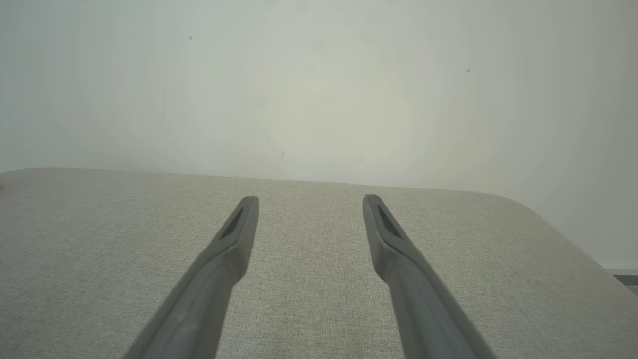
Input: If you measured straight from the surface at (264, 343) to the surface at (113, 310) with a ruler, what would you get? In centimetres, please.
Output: 14.1 centimetres
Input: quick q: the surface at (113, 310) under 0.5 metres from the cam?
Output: yes
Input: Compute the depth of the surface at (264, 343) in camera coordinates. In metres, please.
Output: 0.199 metres
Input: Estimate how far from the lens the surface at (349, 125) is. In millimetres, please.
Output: 599 millimetres
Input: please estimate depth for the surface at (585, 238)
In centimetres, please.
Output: 63.8 centimetres
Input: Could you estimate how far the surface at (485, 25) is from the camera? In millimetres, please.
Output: 509 millimetres
